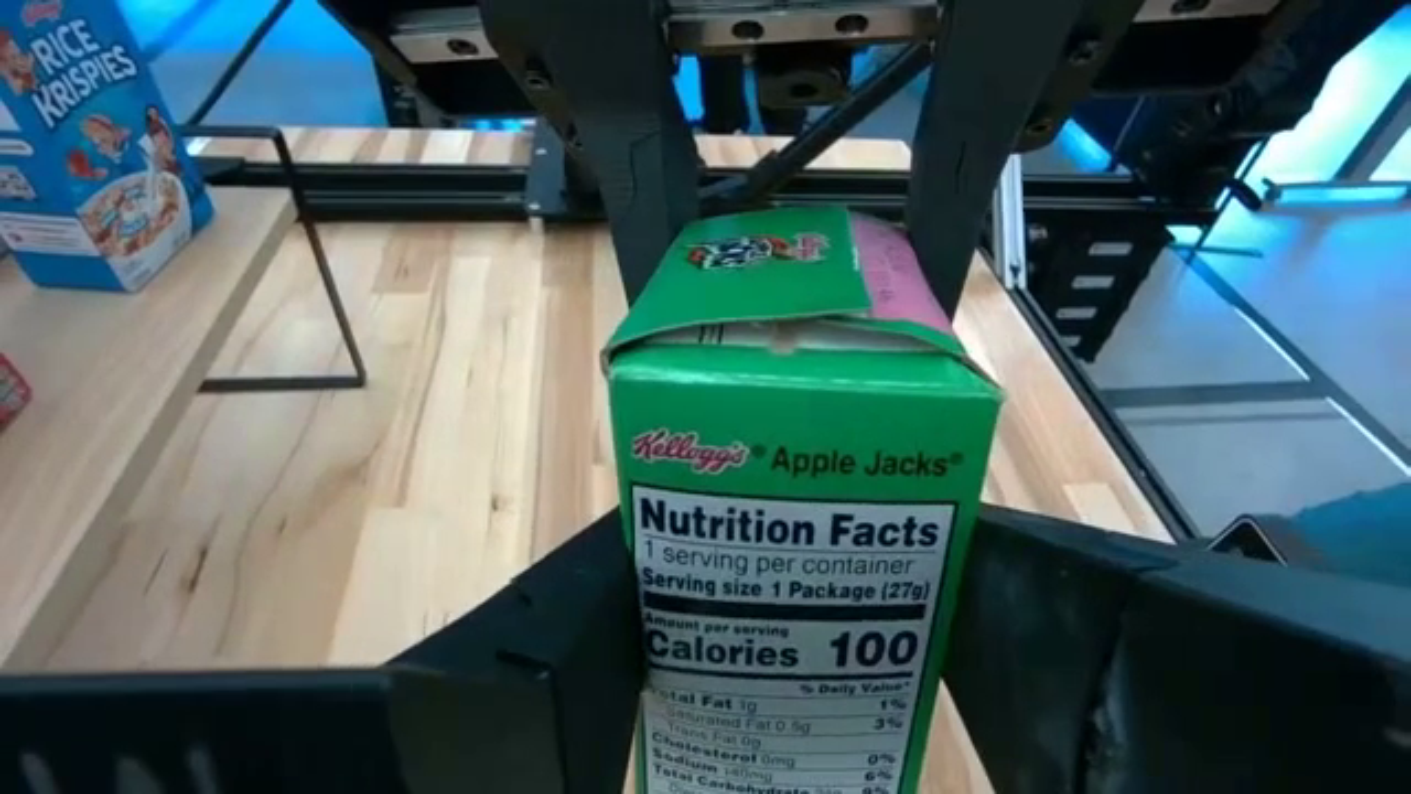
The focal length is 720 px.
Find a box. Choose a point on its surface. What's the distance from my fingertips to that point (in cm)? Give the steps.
Where the fingertips would meet: pixel (778, 528), depth ≈ 11.0 cm
Box: pixel (801, 395), depth ≈ 7.4 cm
Ahead = object depth - fingertip depth = 7.4 - 11.0 = -3.6 cm
Right of the fingertips ≈ -0.1 cm
Down from the fingertips ≈ -2.0 cm
Distance = √(ahead² + right² + down²) = √((-3.6)² + (-0.1)² + (-2.0)²) = 4.1 cm
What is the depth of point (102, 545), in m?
0.240
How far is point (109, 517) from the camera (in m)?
0.242
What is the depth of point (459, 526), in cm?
42.5
